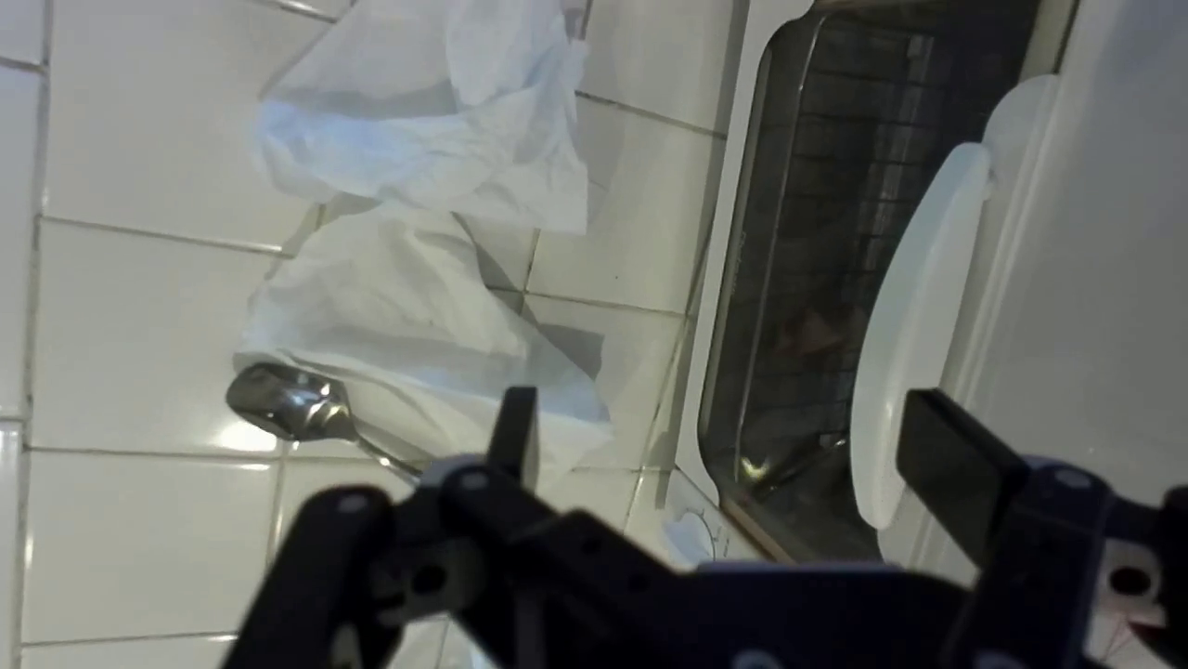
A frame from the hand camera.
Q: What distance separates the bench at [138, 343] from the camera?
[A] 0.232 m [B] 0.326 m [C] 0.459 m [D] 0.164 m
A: [B] 0.326 m
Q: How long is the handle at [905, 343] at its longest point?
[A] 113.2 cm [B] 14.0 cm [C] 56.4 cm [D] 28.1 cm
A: [B] 14.0 cm
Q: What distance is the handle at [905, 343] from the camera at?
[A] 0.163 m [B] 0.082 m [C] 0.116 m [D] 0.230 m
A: [D] 0.230 m
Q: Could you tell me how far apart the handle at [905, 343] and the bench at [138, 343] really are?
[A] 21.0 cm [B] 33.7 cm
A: [B] 33.7 cm
